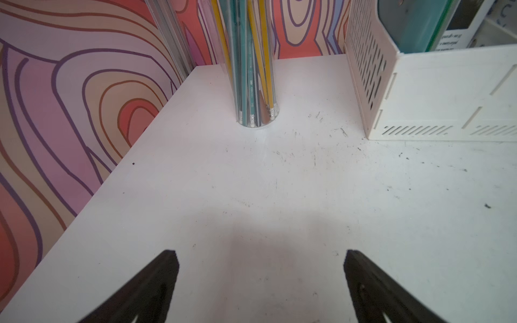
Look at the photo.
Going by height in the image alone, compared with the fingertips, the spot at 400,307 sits lower.
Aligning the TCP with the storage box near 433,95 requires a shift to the right.
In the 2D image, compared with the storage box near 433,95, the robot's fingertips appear lower.
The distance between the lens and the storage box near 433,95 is 163 millimeters.
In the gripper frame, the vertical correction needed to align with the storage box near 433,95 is 62 millimeters up.
